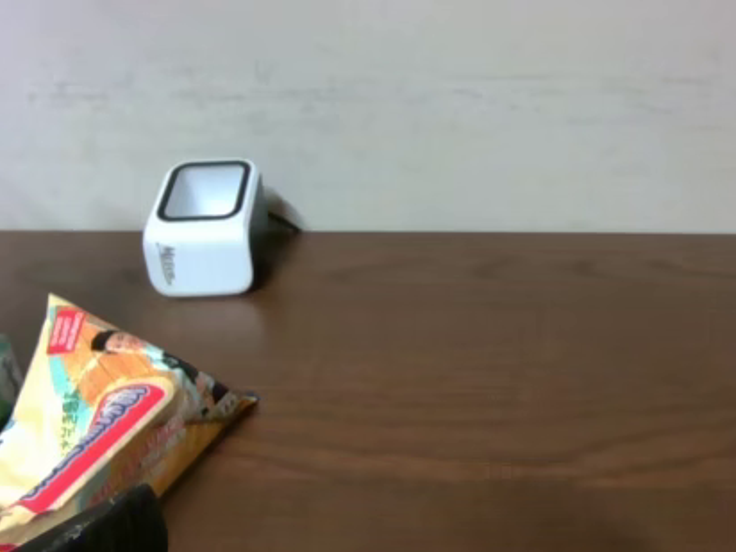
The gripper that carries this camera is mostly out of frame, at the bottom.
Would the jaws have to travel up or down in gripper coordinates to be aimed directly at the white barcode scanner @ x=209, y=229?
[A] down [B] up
A
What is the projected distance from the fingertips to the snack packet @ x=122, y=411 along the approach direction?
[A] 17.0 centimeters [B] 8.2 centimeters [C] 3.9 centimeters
A
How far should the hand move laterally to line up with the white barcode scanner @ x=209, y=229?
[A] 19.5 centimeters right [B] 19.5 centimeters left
B
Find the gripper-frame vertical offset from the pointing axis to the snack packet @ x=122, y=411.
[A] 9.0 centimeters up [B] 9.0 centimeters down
B
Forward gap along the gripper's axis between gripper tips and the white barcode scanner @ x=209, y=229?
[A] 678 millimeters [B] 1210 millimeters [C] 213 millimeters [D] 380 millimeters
D
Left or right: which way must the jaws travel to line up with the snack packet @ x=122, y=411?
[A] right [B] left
B
